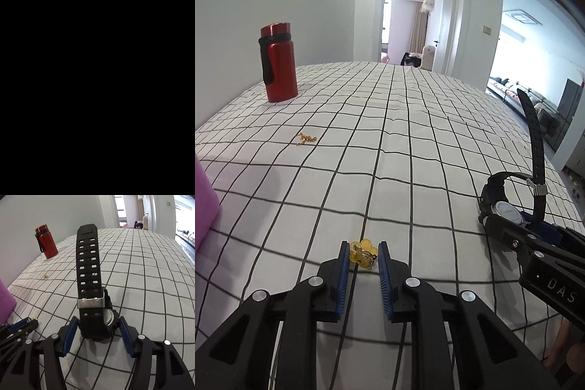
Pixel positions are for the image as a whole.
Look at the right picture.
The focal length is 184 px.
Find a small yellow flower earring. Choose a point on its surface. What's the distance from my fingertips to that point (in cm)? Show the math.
Where the fingertips would meet: pixel (363, 248), depth ~ 13.1 cm
Small yellow flower earring: pixel (363, 253), depth ~ 12.2 cm
Ahead = object depth - fingertip depth = 12.2 - 13.1 = -0.9 cm
Right of the fingertips ~ 0.0 cm
Down from the fingertips ~ 0.1 cm
Distance = sqrt(ahead**2 + right**2 + down**2) = sqrt((-0.9)**2 + 0.0**2 + 0.1**2) = 0.9 cm
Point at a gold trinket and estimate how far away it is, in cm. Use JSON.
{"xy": [305, 139], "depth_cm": 22.3}
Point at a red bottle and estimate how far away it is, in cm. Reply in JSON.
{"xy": [278, 61], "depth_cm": 25.9}
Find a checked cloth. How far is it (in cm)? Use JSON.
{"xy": [394, 150], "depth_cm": 21.3}
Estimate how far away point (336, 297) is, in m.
0.069
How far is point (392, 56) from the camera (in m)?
4.029
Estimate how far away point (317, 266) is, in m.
0.122
